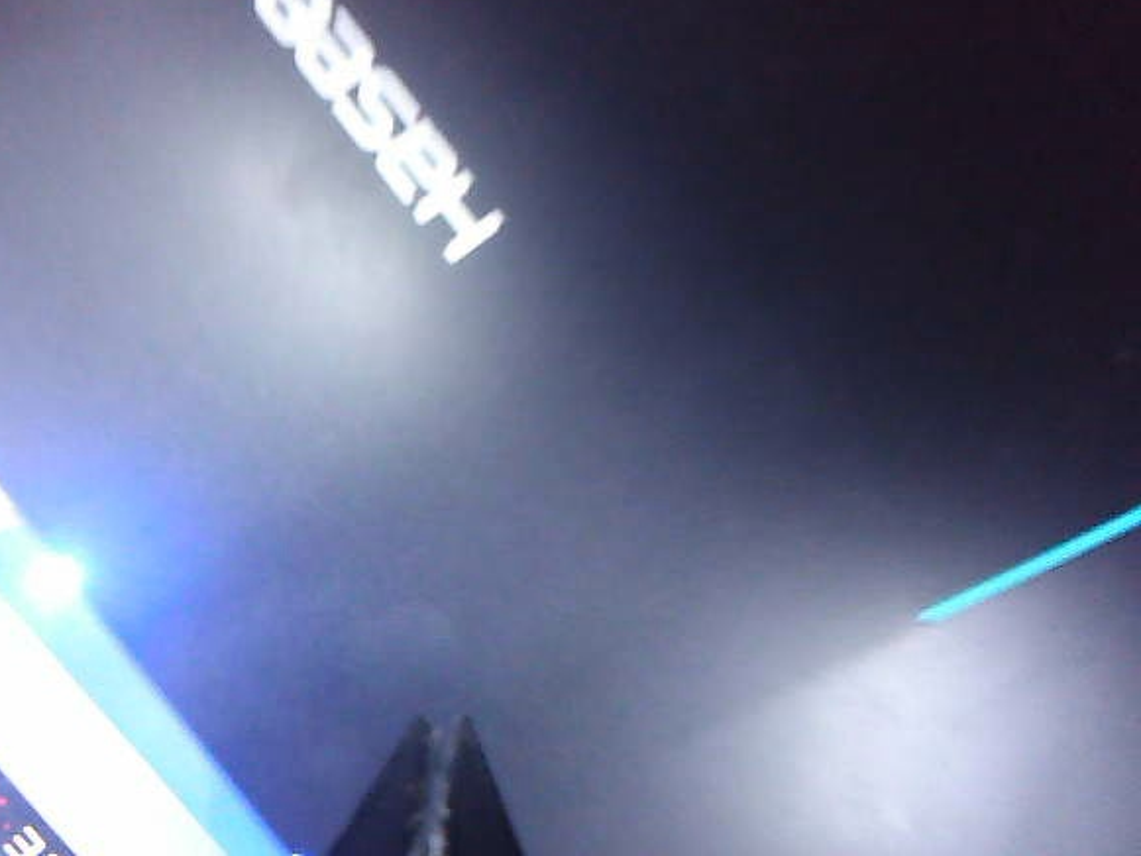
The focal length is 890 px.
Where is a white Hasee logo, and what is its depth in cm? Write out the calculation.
Location: (378, 110)
Endpoints: (345, 130), (405, 84)
Span in pixels = sqrt((405 - 345)^2 + (130 - 84)^2) = 76 px
Real span ≈ 1.8 cm
Depth = focal length * real span / span in pixels = 890 * 1.8 / 76 = 21.1 cm
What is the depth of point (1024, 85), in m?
0.181
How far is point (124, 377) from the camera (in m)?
0.225
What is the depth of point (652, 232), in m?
0.197
